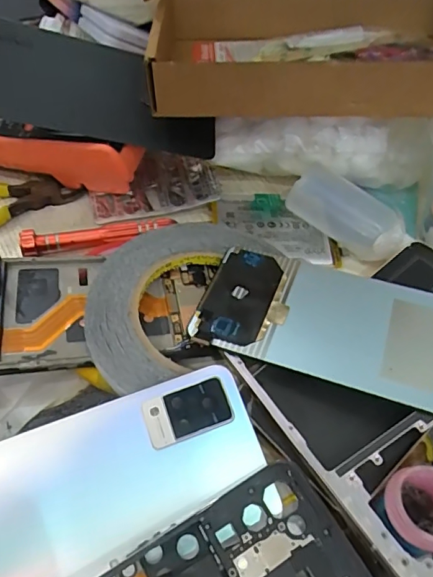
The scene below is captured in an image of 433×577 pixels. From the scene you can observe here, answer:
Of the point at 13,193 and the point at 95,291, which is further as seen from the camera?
the point at 13,193

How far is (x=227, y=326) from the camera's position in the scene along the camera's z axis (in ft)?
0.78

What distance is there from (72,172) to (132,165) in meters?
0.04

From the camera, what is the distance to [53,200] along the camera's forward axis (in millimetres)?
331

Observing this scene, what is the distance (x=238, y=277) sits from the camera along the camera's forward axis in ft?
0.85

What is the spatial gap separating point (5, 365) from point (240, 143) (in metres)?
0.21

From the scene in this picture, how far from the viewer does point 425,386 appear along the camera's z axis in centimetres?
21.3

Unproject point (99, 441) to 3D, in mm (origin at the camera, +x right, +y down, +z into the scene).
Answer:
(-51, 67, 207)

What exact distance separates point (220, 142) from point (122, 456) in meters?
0.21

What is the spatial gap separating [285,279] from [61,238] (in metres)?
0.14

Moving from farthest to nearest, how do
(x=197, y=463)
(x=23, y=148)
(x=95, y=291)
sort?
1. (x=23, y=148)
2. (x=95, y=291)
3. (x=197, y=463)

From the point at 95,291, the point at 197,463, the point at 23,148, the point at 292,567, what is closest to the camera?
the point at 292,567

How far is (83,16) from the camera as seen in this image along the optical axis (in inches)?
14.48

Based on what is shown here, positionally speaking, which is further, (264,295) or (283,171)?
(283,171)

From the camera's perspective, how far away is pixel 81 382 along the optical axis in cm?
24.5

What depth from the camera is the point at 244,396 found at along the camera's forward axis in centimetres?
22.2

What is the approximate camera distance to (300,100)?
0.27m

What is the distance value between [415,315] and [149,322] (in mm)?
138

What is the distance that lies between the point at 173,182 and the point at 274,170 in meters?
0.07

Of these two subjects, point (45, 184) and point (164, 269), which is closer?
point (164, 269)

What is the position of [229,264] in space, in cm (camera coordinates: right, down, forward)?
(0.7, -1.3, 26.7)

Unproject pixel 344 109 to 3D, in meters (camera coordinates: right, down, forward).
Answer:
(0.073, -0.103, 0.272)

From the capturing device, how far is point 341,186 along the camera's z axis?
30.8 centimetres
